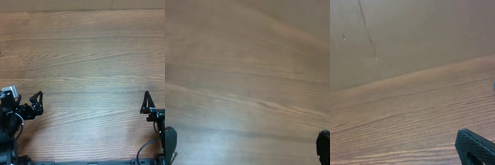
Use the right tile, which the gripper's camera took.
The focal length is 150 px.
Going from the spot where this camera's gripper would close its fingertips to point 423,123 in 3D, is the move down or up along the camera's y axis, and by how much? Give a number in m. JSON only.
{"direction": "down", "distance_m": 0.062}

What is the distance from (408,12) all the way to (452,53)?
237 mm

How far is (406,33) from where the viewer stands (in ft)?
1.863

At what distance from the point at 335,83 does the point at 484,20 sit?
0.643m

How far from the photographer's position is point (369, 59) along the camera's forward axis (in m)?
0.595

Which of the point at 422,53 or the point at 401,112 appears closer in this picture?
the point at 401,112

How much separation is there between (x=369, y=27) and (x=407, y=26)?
141mm

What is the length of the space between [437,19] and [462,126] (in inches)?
15.45

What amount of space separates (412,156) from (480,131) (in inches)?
5.61

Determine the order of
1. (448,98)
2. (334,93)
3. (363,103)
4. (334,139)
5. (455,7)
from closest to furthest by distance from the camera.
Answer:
(334,139) < (448,98) < (363,103) < (455,7) < (334,93)

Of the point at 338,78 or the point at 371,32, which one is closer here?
the point at 371,32

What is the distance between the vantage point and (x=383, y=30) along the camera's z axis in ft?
1.816

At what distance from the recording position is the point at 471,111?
1.216 ft

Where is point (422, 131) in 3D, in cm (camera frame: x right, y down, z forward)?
(2.1, 10.9, 34.0)

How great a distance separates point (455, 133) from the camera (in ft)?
1.054

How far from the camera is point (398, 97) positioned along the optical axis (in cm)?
48.3

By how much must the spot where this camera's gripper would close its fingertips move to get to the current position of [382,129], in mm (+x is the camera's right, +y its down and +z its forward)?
(-58, 83, 272)

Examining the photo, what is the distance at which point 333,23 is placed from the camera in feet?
1.701

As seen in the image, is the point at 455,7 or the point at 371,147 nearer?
the point at 371,147

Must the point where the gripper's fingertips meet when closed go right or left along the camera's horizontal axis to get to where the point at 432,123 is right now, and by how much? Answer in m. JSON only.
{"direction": "right", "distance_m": 0.061}

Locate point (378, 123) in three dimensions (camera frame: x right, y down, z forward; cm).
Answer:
(-9.0, 10.9, 38.7)

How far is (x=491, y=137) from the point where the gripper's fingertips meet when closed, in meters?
0.269

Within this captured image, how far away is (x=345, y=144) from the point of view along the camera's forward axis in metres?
0.338

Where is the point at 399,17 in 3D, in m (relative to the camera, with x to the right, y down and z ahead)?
(-0.048, -0.235, 0.540)

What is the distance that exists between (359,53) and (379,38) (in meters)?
0.102

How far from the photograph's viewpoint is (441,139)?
0.313 m

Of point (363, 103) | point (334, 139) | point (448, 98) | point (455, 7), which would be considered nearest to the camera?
point (334, 139)
